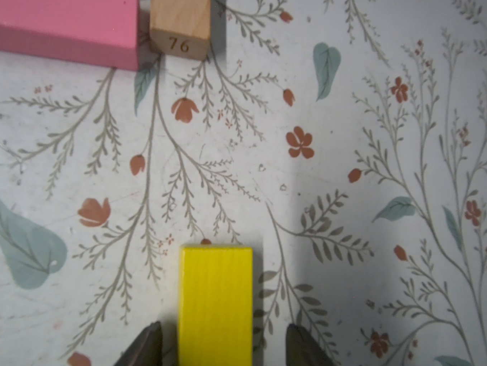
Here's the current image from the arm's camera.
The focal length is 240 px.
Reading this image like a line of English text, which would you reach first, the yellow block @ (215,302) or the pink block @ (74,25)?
the pink block
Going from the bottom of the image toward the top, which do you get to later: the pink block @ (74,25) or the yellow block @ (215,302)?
the pink block
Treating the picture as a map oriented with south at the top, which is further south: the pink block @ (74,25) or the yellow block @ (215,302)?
the pink block
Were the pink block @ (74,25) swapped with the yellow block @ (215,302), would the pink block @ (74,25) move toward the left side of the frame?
no
